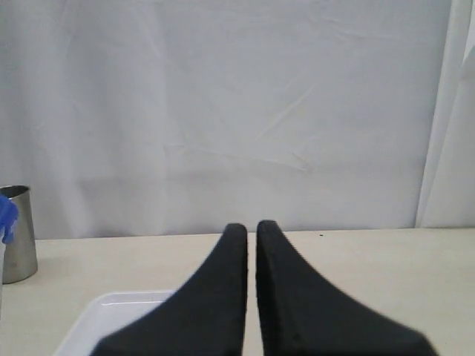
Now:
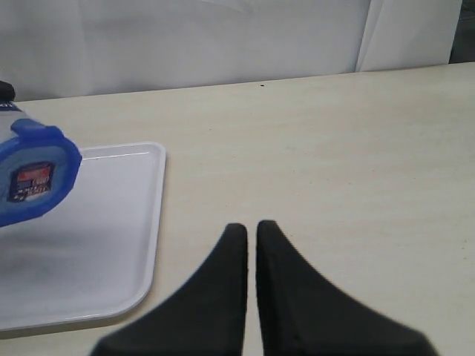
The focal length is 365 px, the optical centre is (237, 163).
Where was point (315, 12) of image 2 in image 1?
[371, 172]
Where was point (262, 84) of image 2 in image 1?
[321, 234]
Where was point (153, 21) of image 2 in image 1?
[224, 174]
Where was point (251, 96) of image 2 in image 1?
[310, 245]
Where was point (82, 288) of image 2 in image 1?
out of view
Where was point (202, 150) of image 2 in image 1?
hidden
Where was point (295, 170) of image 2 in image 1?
hidden
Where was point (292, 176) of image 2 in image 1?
hidden
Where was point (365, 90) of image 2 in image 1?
[428, 247]
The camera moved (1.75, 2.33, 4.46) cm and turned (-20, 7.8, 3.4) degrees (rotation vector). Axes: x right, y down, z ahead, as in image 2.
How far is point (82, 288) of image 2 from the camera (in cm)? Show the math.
Same point in image 1: out of view, so can't triangulate
Estimated depth ≈ 33.5 cm
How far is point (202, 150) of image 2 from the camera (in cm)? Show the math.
Same point in image 1: hidden, so can't triangulate
Estimated depth ≈ 51.9 cm
